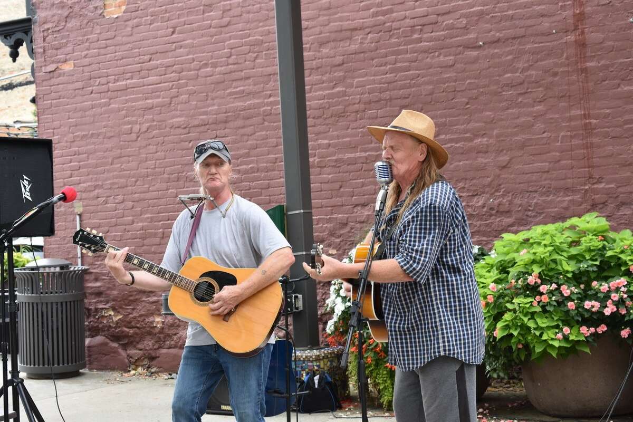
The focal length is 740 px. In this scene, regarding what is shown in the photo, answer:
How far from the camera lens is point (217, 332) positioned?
3.75 m

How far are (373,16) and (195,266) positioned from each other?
427 cm

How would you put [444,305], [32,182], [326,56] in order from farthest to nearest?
1. [326,56]
2. [32,182]
3. [444,305]

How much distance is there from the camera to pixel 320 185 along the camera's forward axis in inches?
297

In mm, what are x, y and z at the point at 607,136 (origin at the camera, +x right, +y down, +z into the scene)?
(2547, -654, 6461)

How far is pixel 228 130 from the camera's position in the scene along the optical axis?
26.3 feet

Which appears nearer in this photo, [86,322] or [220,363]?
[220,363]

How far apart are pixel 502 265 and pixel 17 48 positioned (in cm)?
705

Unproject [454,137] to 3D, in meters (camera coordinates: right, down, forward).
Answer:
(1.31, -0.69, 7.00)

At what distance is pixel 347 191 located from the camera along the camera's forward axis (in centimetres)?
741

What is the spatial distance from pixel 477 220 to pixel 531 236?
1327mm

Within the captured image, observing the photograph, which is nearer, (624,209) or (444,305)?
(444,305)

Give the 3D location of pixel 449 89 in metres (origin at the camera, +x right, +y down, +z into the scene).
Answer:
(1.26, -1.15, 7.04)

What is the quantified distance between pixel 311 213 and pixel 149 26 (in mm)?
3632

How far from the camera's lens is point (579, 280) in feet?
17.4

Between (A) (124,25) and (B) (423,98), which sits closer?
(B) (423,98)

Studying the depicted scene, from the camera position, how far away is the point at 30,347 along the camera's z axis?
7906 millimetres

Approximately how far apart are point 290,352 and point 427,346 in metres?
2.26

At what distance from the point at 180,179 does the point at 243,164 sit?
31.3 inches

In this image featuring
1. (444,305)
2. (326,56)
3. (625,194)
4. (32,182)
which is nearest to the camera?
(444,305)

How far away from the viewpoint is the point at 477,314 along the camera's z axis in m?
3.19

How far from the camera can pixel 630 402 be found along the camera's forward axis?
5324mm

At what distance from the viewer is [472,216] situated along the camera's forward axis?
6.95 m
